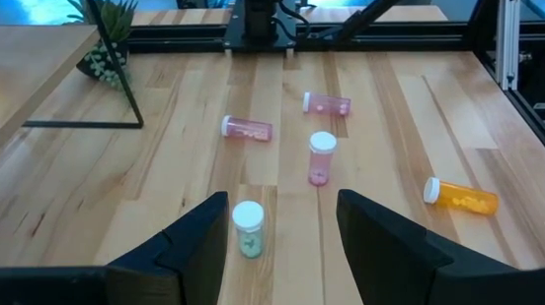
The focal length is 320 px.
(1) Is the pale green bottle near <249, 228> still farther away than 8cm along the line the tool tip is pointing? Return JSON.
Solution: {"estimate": true}
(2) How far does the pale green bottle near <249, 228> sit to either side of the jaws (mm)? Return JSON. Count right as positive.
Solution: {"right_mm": -14}
